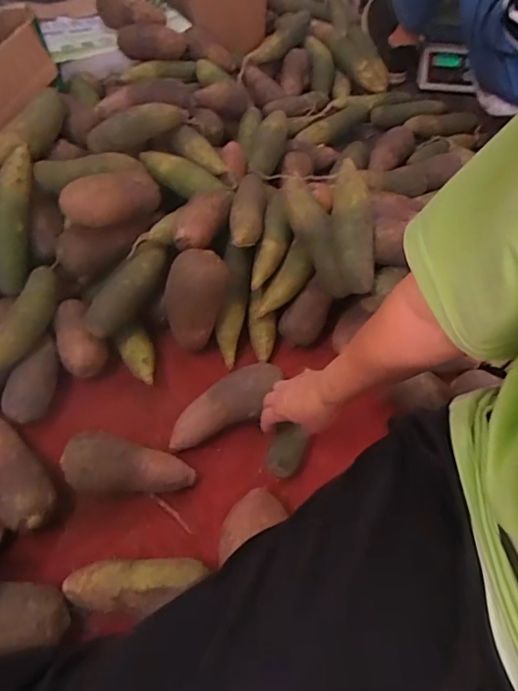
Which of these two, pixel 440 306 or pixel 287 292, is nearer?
pixel 440 306

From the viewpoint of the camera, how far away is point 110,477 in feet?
2.04

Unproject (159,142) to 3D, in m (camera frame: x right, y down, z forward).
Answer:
(-0.184, -0.375, 0.902)

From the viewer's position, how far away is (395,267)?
2.520 ft

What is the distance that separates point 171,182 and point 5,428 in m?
0.49

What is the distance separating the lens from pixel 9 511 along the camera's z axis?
59.0 centimetres

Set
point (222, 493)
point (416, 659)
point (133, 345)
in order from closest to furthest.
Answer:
point (416, 659) < point (222, 493) < point (133, 345)

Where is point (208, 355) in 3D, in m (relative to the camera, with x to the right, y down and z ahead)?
(-0.082, 0.015, 0.791)

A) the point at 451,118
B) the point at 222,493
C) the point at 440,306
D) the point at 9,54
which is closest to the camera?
the point at 440,306

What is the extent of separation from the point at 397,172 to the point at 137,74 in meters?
0.62

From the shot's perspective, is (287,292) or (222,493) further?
(287,292)

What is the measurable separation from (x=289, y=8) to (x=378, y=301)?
1.02 metres

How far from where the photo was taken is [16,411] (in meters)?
0.69

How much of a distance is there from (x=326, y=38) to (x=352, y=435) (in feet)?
3.60

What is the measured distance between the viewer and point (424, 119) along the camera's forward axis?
1157 mm

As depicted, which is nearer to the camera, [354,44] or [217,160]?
[217,160]

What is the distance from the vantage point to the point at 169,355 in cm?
77.8

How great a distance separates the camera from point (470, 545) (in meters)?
0.30

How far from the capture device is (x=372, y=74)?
1222 millimetres

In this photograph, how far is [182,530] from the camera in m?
0.65

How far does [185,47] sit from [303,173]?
1.413 feet

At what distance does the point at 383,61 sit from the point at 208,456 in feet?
3.68

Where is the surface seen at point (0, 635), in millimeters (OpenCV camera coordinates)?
(-270, 303, 510)
